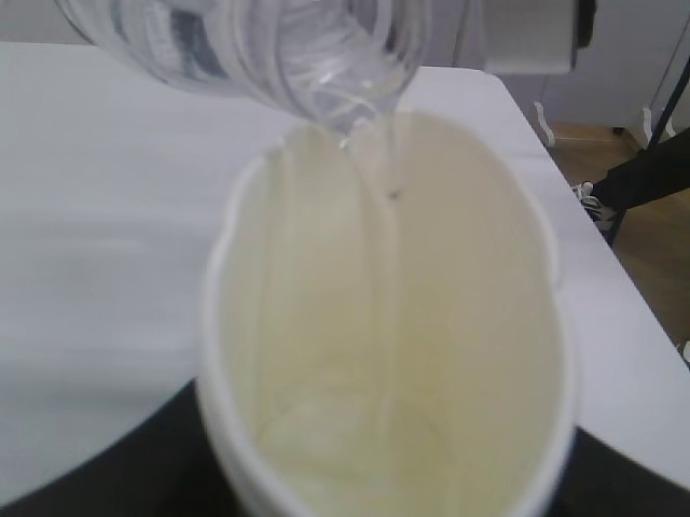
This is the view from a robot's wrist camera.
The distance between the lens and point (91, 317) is 22.3 centimeters.
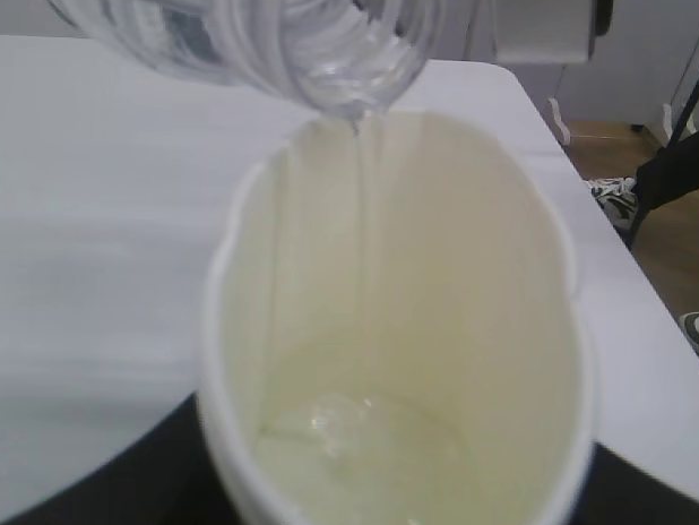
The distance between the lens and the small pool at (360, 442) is 17.4 centimeters.
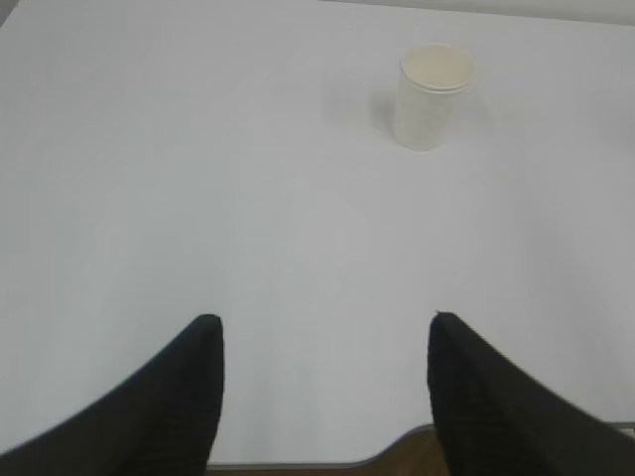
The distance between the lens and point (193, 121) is 50.1 centimeters.
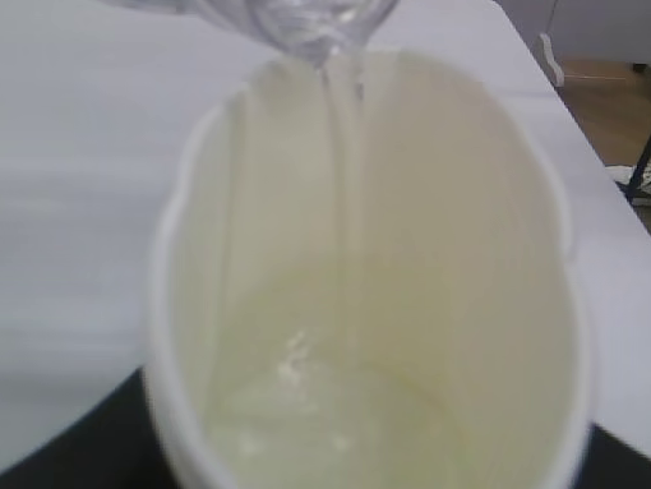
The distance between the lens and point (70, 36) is 37.0 centimeters.
